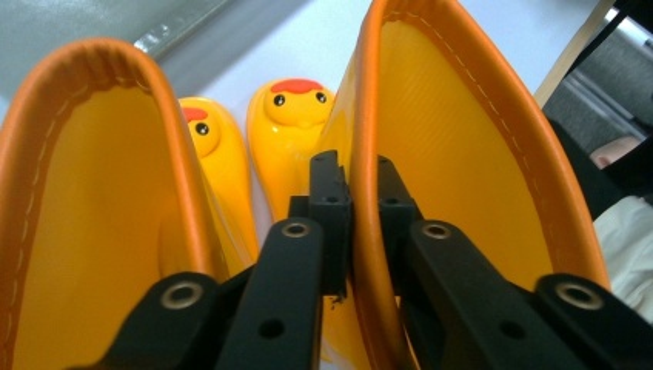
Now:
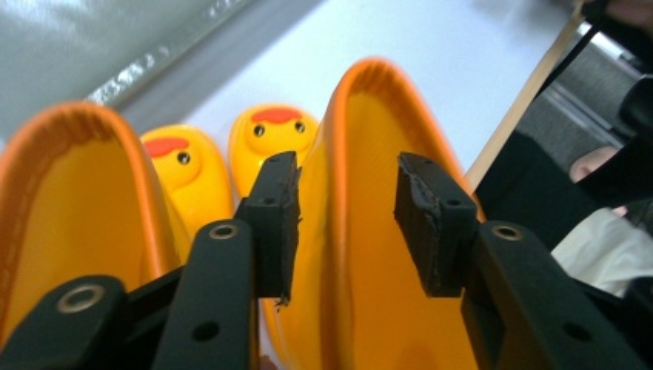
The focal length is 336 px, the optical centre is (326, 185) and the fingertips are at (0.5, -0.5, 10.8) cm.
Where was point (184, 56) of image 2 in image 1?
[200, 26]
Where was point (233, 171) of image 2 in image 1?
[251, 146]
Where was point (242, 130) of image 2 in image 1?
[262, 100]
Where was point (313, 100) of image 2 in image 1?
[332, 74]
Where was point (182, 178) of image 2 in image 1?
[202, 148]
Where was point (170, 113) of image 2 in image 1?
[186, 85]
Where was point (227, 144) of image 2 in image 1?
[245, 117]
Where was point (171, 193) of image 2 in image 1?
[201, 161]
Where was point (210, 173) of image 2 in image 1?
[228, 146]
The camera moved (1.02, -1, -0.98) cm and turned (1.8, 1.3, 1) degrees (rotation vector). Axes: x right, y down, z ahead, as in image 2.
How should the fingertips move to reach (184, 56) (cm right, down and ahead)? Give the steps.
In image 1: (200, 26)
Lens distortion: small
With the camera's turn undone = (200, 26) rotated by (-1.8, -1.3, -1) degrees = (190, 40)
Shift in y = 40 - 56 = -16 px
Pixels from centre = 40 - 185 = -145 px
Depth = (focal length · move down - pixels from centre · move ahead) / shift = (336 · (-1) - (-145) · (-0.98)) / (-16) = (-336 - 142.1) / (-16) = -478.1 / (-16) = 29.9 cm
Right of the camera ≈ -12.8 cm
Down from the camera ≈ -11.6 cm
Offset = (right, down, depth) - fingertips = (-12.8, -11.6, 29.9) - (0.5, -0.5, 10.8) = (-13.3, -11.1, 19.1) cm
Between the fingers? no
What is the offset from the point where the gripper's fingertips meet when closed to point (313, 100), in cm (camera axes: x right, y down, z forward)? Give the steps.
In image 1: (332, 74)
Lens distortion: small
With the camera's turn undone = (332, 74) rotated by (-1.8, -1.3, -1) degrees = (323, 86)
Shift in y = 86 - 100 = -14 px
Pixels from centre = 86 - 185 = -99 px
Depth = (focal length · move down - pixels from centre · move ahead) / shift = (336 · (-1) - (-99) · (-0.98)) / (-14) = (-336 - 97.02) / (-14) = -433.02 / (-14) = 30.9 cm
Right of the camera = (x - centre x) · depth / focal length = (313 - 326) · 30.9 / 336 = -1.2 cm
Down from the camera = (y - centre y) · depth / focal length = (100 - 185) · 30.9 / 336 = -7.8 cm
Offset = (right, down, depth) - fingertips = (-1.2, -7.8, 30.9) - (0.5, -0.5, 10.8) = (-1.7, -7.3, 20.1) cm
Between the fingers? no
